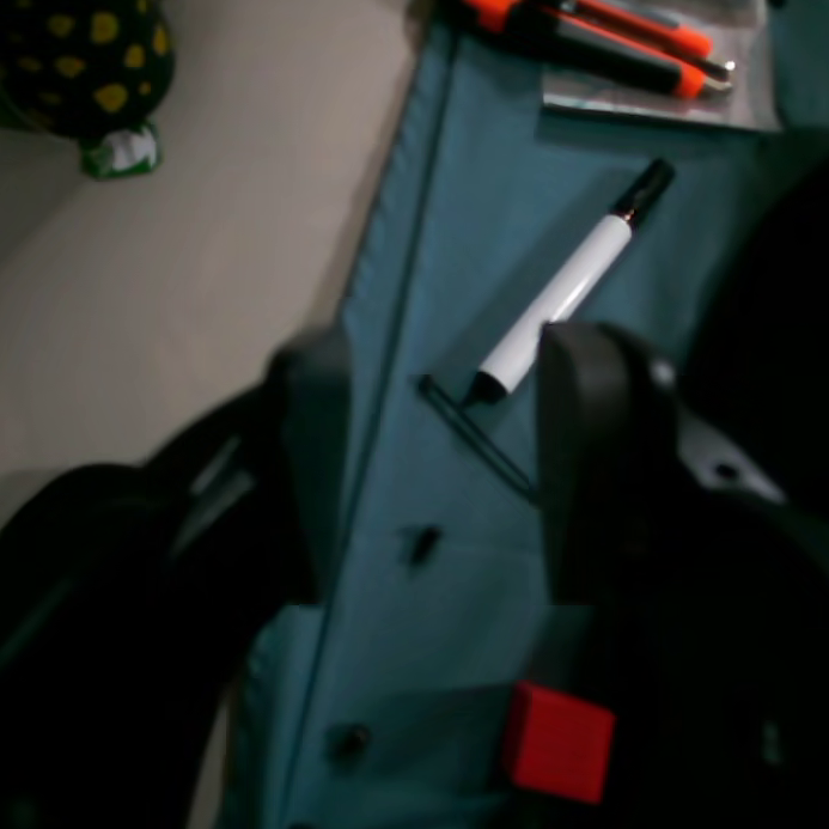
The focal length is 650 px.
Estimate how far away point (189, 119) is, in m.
0.286
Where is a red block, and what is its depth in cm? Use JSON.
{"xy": [558, 742], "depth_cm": 22.2}
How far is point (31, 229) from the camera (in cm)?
26.6
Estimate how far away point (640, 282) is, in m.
0.294
